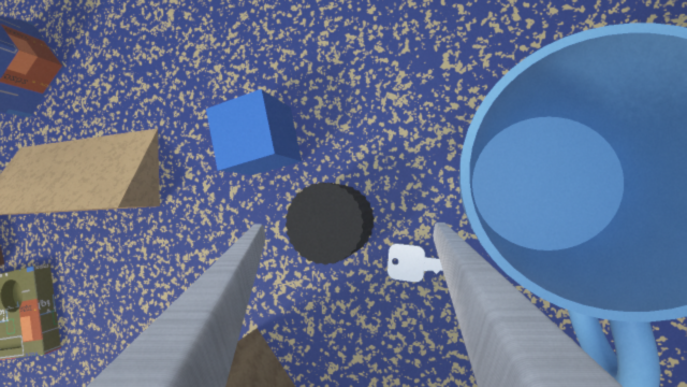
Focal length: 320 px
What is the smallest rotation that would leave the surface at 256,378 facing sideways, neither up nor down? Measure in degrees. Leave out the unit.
0

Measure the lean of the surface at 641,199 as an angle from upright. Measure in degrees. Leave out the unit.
9

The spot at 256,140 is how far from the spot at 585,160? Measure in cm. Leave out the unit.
16.1

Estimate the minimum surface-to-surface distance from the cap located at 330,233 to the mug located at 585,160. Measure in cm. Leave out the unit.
4.7

